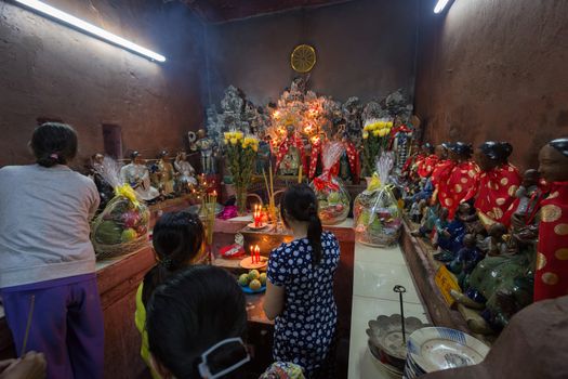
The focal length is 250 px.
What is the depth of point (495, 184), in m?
1.190
